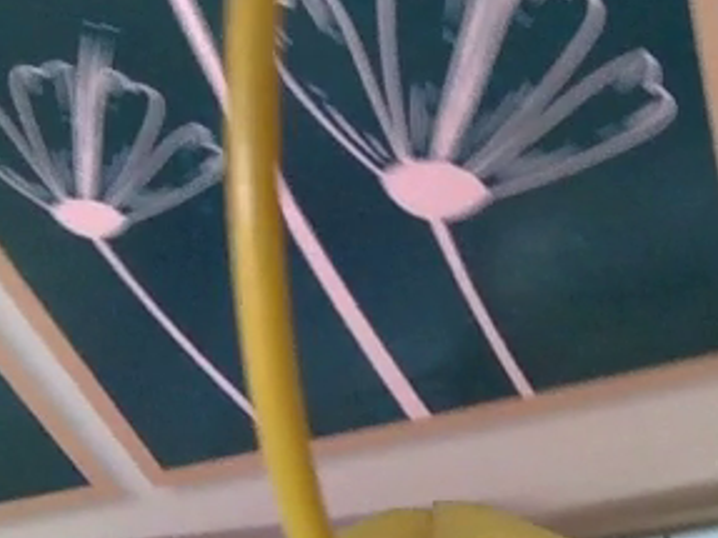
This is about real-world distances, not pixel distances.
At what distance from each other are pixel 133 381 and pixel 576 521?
0.821 feet

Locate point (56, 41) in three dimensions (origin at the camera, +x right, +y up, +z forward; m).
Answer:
(-0.114, 0.087, 0.375)

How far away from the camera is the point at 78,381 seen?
1.635 feet

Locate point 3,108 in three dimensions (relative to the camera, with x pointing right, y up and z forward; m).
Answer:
(-0.141, 0.064, 0.396)

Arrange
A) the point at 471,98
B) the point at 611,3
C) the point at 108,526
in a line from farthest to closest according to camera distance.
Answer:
the point at 108,526 → the point at 471,98 → the point at 611,3

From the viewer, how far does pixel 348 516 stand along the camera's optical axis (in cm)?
54.4

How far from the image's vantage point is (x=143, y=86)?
0.386 metres

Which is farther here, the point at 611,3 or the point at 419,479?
the point at 419,479

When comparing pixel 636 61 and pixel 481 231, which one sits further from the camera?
pixel 481 231

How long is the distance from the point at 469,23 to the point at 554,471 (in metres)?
0.261

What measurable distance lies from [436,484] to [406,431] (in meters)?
0.041

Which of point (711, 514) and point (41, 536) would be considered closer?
point (711, 514)

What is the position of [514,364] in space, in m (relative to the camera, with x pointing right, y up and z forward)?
(0.075, -0.045, 0.475)

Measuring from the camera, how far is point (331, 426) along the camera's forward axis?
51.0 cm

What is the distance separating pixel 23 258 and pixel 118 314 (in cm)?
5.0

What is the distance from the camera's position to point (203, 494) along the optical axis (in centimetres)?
55.0

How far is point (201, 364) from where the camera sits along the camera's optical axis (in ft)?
1.595

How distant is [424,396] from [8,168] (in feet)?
0.722

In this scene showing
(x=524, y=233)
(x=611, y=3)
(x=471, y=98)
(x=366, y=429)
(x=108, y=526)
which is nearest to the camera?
(x=611, y=3)

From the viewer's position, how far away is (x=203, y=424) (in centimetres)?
51.5

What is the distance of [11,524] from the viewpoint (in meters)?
0.578

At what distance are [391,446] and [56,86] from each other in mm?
247

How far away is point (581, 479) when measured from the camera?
523mm
